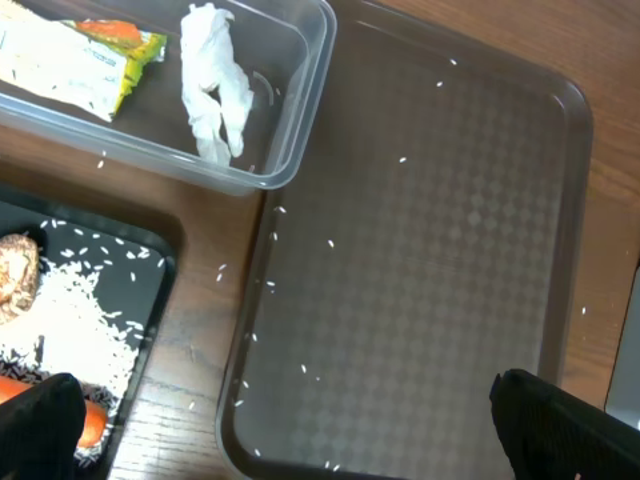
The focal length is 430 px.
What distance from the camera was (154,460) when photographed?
315mm

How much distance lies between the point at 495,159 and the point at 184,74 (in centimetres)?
29.0

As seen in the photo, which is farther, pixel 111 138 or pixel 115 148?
pixel 115 148

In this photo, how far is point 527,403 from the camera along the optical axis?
0.086m

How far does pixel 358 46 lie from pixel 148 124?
7.73 inches

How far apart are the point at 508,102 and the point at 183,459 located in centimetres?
42.9

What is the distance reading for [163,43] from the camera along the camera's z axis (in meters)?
0.334

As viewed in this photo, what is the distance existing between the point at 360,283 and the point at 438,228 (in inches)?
3.50

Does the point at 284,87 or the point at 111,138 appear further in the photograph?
the point at 284,87

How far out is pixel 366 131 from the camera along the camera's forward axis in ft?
1.262

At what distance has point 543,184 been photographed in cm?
43.3

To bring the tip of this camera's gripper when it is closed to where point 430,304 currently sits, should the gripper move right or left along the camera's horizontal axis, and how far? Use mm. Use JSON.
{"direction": "right", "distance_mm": 104}

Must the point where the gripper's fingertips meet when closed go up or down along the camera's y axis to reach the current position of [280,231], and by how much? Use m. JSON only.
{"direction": "up", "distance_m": 0.041}

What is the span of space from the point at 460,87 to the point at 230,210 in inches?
9.72

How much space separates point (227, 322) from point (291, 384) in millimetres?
73

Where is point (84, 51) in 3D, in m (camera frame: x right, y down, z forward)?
(-0.161, -0.129, 0.284)

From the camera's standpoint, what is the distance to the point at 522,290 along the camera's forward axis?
1.369 ft

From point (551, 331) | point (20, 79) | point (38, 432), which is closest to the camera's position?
point (38, 432)

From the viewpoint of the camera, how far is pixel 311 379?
1.162 feet

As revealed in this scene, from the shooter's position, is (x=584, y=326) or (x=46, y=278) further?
(x=584, y=326)

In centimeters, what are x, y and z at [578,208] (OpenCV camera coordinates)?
(25.4, -3.1, 44.3)

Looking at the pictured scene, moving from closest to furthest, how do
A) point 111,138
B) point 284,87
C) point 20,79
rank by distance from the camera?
point 111,138, point 20,79, point 284,87

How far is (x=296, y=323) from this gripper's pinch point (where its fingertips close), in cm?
26.2

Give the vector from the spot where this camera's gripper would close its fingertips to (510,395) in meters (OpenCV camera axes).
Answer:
(0.047, -0.002, -0.003)

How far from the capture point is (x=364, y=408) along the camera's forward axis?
1.199 feet

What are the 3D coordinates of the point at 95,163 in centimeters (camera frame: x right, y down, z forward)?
(-17.2, -5.9, 31.9)

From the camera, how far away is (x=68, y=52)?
28.3 cm
